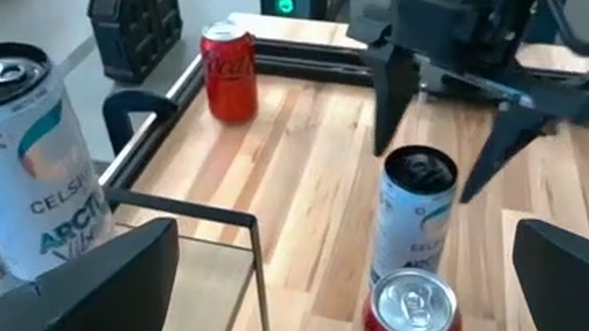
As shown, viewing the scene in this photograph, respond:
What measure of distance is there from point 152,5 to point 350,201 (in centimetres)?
205.4

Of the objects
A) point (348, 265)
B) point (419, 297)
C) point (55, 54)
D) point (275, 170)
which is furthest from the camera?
point (55, 54)

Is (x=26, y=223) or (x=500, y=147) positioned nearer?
(x=26, y=223)

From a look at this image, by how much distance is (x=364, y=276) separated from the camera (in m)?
0.505

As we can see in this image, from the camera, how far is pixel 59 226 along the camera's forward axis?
0.249m

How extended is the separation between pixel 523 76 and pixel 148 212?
25.2 centimetres

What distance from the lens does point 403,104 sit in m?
0.406

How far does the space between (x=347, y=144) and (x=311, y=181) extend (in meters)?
0.081

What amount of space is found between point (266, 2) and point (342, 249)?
2062 mm

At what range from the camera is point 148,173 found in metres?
0.624

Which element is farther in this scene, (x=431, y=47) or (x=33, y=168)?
(x=431, y=47)

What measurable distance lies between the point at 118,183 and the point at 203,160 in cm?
10.1

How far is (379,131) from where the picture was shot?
404 mm

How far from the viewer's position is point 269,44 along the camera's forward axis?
0.806m

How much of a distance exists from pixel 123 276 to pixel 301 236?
0.467m

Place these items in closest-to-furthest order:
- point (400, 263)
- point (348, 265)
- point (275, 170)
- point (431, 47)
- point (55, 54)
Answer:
point (431, 47) → point (400, 263) → point (348, 265) → point (275, 170) → point (55, 54)

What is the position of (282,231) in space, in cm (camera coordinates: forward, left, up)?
(55.1, 1.2, -6.9)

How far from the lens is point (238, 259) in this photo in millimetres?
341

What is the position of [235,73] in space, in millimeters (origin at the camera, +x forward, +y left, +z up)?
(641, 72, 113)

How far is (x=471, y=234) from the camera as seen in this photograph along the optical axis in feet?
1.768

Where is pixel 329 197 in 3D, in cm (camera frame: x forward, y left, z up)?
(58.6, -3.9, -3.6)

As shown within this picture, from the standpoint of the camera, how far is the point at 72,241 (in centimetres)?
25.9

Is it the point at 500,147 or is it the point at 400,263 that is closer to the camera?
the point at 500,147
